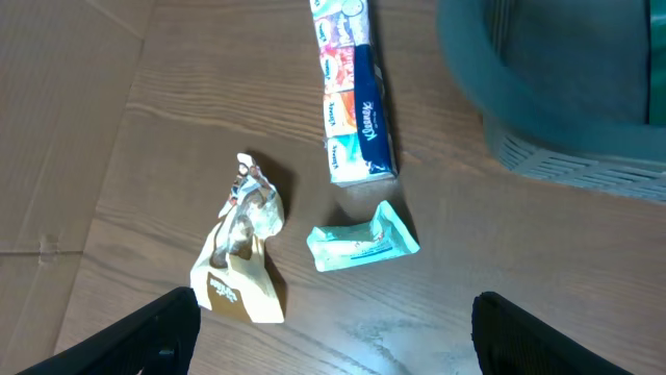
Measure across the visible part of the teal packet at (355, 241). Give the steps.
Physical span ≈ 11.3 cm
Edges: (314, 256), (403, 225)
Span in the image = √((403 - 314)² + (256 - 225)²) = 94 px
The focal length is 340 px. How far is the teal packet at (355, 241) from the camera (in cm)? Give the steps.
Depth = focal length · physical span / span in the image = 340 · 11.3 / 94 = 40.9 cm
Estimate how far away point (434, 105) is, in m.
0.425
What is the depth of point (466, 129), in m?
0.409
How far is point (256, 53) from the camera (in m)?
0.518
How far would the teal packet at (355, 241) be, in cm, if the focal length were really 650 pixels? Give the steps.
Depth = focal length · physical span / span in the image = 650 · 11.3 / 94 = 78.1 cm
